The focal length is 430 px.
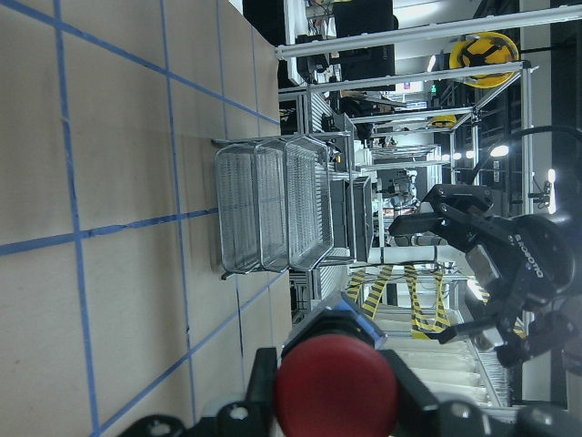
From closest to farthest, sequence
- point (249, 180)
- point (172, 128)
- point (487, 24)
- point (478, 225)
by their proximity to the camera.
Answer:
point (478, 225), point (172, 128), point (249, 180), point (487, 24)

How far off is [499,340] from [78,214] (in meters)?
0.439

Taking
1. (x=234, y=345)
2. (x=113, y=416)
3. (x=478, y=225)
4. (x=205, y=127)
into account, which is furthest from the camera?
(x=234, y=345)

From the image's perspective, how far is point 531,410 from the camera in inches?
4.73

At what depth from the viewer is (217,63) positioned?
865mm

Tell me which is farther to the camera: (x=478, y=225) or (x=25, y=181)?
(x=25, y=181)

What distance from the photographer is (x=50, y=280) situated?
438mm

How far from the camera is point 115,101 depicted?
54.4 centimetres

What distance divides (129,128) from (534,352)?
52.5cm

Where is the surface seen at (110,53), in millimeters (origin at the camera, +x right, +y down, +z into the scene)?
(-236, -206, 532)

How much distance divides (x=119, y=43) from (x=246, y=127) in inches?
19.38

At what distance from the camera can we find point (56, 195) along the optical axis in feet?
1.465

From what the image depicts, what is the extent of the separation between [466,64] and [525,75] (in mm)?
224

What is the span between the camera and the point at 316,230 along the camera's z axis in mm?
1048

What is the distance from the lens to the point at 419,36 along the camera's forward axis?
48.20 inches

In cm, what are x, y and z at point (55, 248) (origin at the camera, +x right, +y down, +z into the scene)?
(-25.4, 3.2, 44.5)

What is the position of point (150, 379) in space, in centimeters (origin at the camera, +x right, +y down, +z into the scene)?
(-21.6, 23.7, 62.2)

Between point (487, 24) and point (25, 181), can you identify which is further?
point (487, 24)

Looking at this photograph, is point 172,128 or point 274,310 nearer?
point 172,128

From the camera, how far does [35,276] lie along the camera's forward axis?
41.8 cm

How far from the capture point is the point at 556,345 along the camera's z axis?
1.053 ft

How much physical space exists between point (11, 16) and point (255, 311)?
836 millimetres
